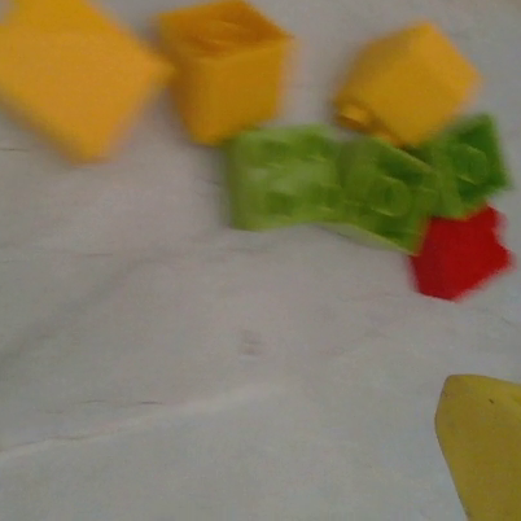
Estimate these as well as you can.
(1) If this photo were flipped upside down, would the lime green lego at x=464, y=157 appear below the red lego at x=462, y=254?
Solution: Yes
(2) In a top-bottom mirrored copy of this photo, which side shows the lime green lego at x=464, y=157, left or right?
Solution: Right
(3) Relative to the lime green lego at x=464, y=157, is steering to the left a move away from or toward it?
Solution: Away from
